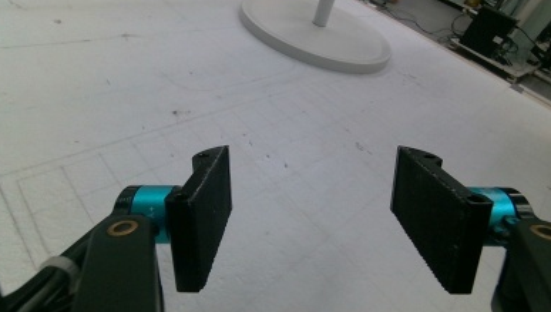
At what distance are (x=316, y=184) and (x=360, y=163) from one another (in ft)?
0.164

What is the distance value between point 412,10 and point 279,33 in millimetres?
3679

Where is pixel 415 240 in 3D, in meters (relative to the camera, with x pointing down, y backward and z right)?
(0.026, -0.094, 0.043)

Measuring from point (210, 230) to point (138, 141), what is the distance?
137 millimetres

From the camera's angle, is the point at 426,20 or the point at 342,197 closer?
the point at 342,197

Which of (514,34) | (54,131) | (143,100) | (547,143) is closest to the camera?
(54,131)

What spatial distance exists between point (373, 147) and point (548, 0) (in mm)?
3747

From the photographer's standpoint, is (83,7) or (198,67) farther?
(83,7)

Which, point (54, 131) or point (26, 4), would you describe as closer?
point (54, 131)

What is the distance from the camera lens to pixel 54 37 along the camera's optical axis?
258 mm

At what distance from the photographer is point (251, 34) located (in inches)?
14.18

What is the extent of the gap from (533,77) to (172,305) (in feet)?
12.611

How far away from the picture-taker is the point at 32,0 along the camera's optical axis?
0.291 m

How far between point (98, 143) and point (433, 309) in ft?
0.709

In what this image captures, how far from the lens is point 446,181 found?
3.12 inches

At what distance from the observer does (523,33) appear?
286.1cm

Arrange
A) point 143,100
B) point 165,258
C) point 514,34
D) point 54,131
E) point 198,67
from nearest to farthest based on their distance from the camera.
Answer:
point 165,258
point 54,131
point 143,100
point 198,67
point 514,34

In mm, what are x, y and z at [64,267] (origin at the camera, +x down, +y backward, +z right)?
(22, -63, -43)

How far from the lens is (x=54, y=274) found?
0.203 feet

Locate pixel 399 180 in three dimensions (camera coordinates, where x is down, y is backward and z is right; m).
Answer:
(0.009, -0.111, 0.045)

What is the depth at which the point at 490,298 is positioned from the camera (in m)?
0.180

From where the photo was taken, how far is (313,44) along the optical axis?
35.7cm

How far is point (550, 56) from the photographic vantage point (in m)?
2.882
